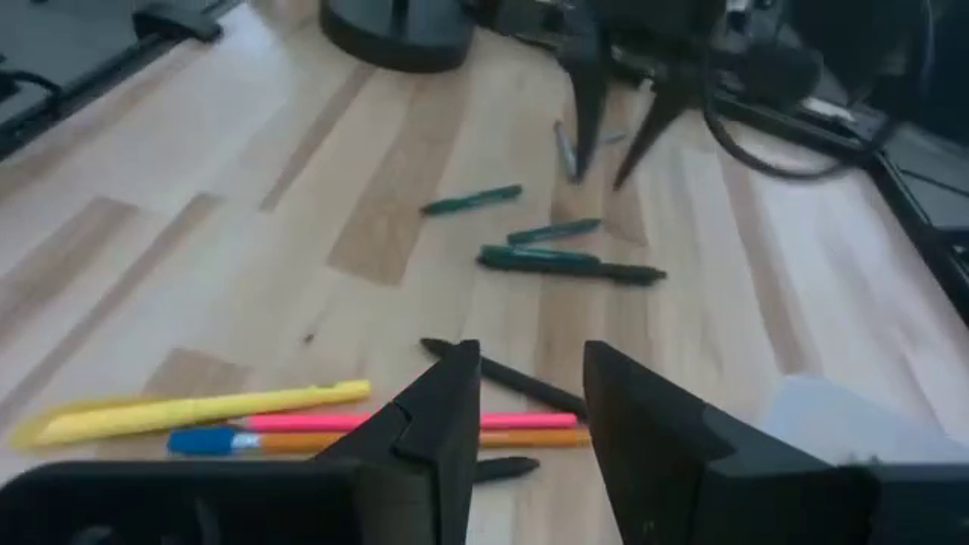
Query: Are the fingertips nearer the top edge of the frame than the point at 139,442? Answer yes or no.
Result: Yes.
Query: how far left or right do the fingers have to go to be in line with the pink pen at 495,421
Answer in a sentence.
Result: It comes to 0.5 cm to the left.
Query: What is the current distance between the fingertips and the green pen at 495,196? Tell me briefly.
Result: 27.2 cm, roughly.
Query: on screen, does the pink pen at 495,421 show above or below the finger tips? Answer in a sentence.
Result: The pink pen at 495,421 appears below the finger tips in the image.
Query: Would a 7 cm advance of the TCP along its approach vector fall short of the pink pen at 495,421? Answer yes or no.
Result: Yes
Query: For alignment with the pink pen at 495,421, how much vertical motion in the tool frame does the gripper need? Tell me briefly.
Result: Approximately 10.0 cm down.
